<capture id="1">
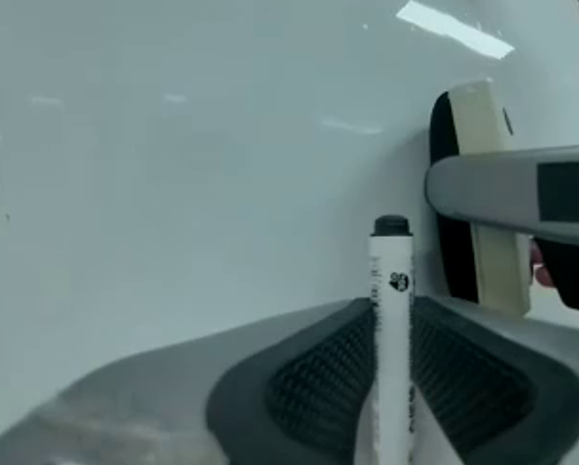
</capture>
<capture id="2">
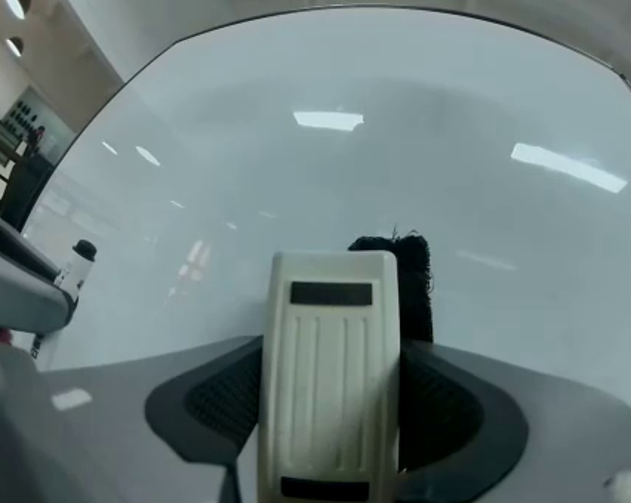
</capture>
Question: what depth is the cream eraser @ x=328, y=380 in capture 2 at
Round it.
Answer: 7 centimeters

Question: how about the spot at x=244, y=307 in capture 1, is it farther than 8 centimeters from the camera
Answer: Yes

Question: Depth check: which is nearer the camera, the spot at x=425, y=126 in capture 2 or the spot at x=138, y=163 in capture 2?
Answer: The spot at x=425, y=126 in capture 2

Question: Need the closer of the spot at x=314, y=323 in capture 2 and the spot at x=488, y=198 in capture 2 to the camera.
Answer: The spot at x=314, y=323 in capture 2

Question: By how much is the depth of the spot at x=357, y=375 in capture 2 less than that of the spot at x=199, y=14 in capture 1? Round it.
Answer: 4 centimeters

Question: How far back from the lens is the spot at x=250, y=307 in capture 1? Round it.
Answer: 13 centimeters

